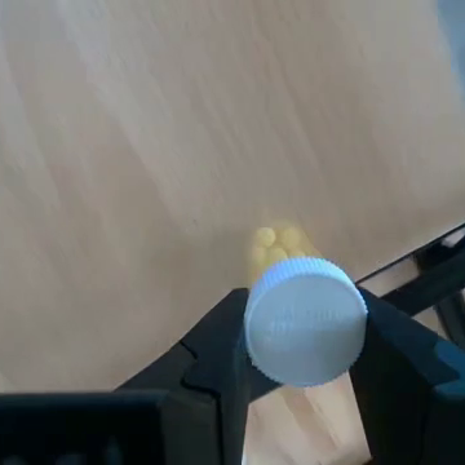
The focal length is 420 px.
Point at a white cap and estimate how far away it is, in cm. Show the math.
Position in the image: (305, 318)
Edges: (305, 257), (305, 385)
Size in pixels = 385 - 257 = 128 px
Actual size ≈ 2.7 cm
Distance from the camera = focal length · actual size / size in pixels = 420 · 2.7 / 128 = 8.9 cm
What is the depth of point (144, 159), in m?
0.14
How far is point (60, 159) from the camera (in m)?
0.14
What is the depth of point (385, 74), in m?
0.15
